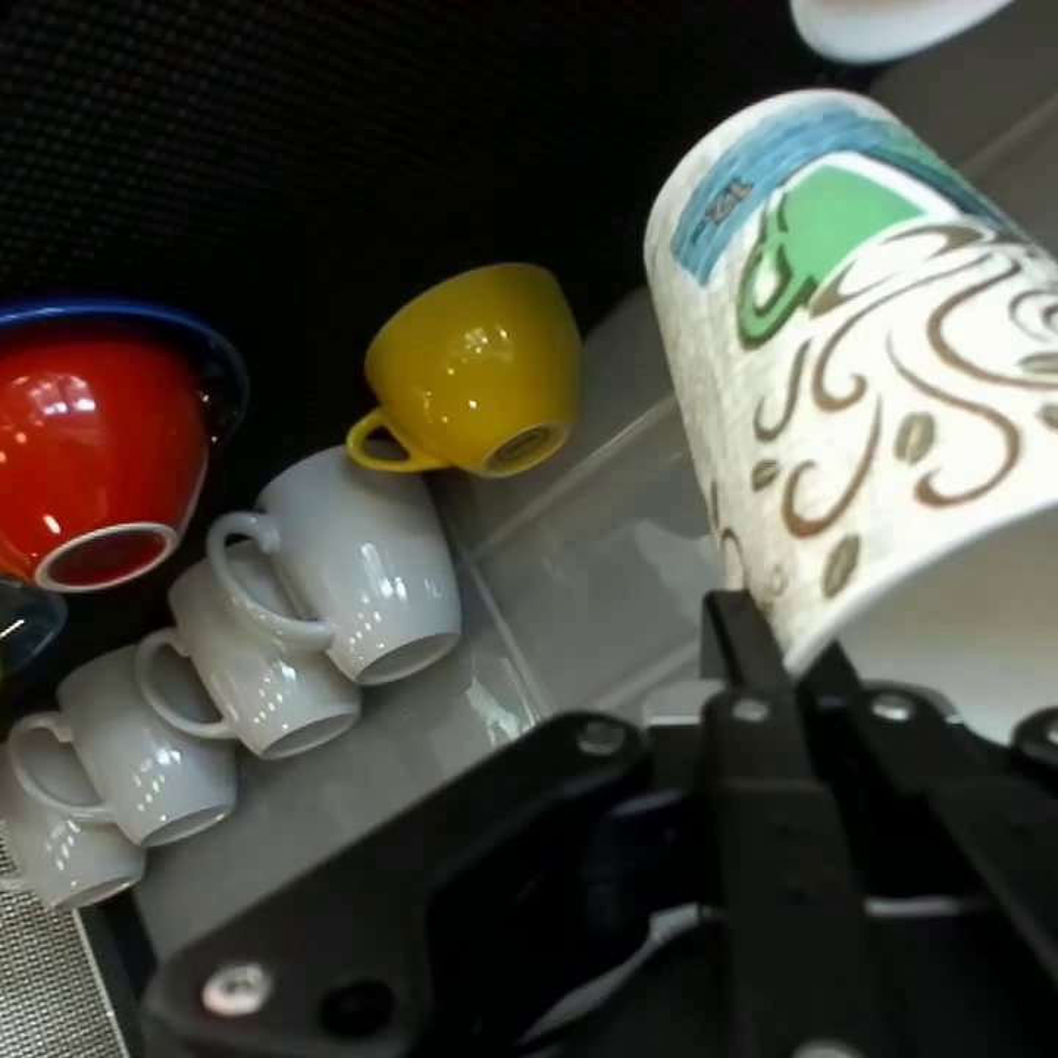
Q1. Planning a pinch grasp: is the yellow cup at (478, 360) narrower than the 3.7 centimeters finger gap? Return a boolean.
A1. false

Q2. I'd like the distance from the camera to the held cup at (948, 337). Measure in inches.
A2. roughly 6.0 inches

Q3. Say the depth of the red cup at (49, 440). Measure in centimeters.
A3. roughly 32.3 centimeters

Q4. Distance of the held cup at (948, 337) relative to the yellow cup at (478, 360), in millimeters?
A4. roughly 293 millimeters

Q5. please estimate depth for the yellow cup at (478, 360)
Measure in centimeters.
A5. roughly 42.8 centimeters

